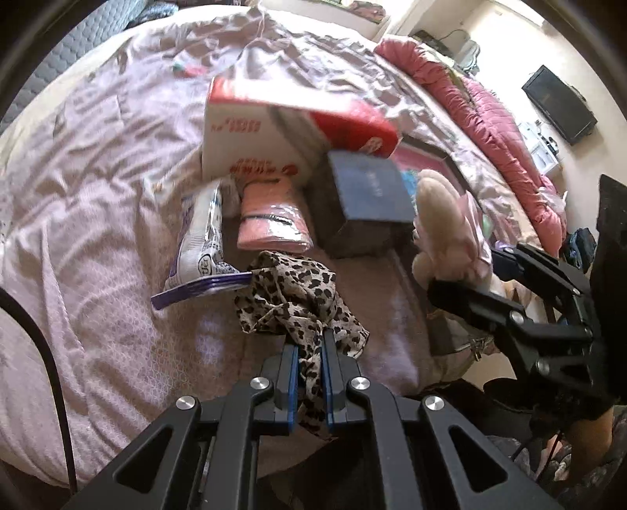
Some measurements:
i need the depth for the plush toy at (443, 220) 0.089 metres.
How much greater is the camera distance to the pink packet at (270, 224) than to the white-and-purple pouch at (200, 243)? 0.040 metres.
Between the plush toy at (443, 220) and the leopard-print cloth at (298, 290), how far is it? 0.075 metres.
Of the red-and-white box at (274, 130) and the leopard-print cloth at (298, 290), which lies nearer to the camera? The leopard-print cloth.
Which has the larger depth value, the pink quilt at (490, 118) or the dark blue box at (368, 192)? The pink quilt.
Report the depth value at the spot at pixel (338, 308). 0.127 metres.
